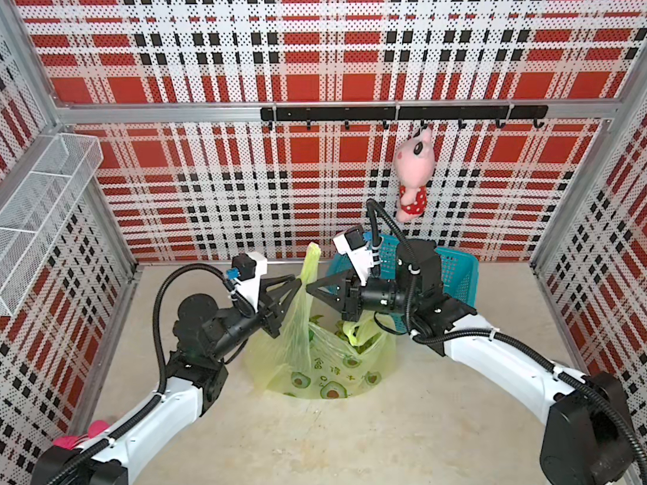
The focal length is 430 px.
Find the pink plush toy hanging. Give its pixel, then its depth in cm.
(414, 154), 92.0 cm
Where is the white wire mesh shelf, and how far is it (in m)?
(0, 269), 0.712 m
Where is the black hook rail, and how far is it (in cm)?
(346, 114), 89.7 cm
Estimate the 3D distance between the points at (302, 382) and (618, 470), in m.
0.547
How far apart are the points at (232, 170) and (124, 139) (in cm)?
24.8
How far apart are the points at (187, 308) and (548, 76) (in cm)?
84.4
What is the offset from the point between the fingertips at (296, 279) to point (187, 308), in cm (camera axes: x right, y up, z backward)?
-15.0, -5.0, 14.0
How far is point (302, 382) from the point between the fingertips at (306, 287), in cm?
22.8
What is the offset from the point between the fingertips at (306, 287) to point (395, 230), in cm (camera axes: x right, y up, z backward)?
12.3, 7.0, 18.1
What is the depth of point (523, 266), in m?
1.257
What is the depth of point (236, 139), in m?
0.988
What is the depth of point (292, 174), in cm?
106.8
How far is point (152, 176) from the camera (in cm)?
105.8
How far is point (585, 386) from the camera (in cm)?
49.3
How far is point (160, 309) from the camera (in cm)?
67.8
